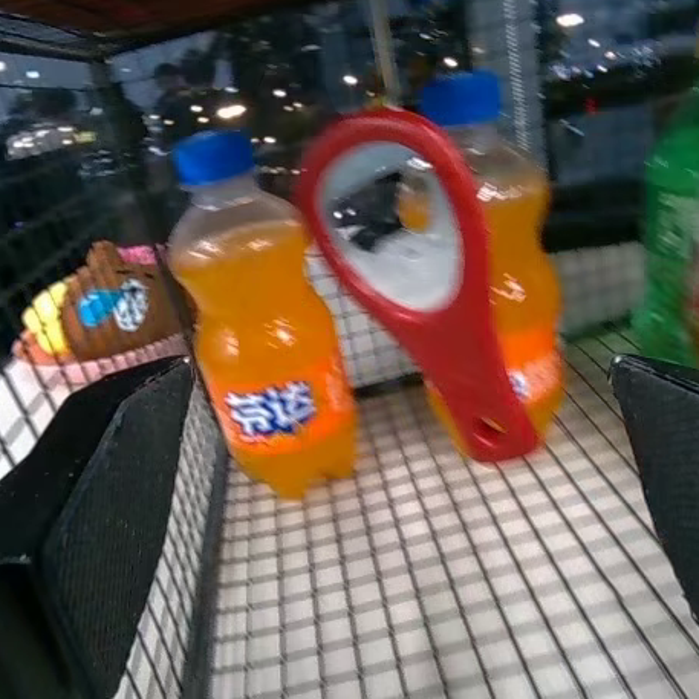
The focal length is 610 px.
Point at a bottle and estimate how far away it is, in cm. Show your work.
Position in the image: (266, 351)
Endpoints: (200, 133), (309, 485)
Size in the image = sqrt((309 - 200)**2 + (485 - 133)**2) = 368 px
Real size ~ 16.3 cm
Distance = focal length * real size / size in the image = 610 * 16.3 / 368 = 27.0 cm
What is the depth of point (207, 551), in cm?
26.6
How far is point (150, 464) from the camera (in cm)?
8.2
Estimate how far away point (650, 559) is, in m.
0.217
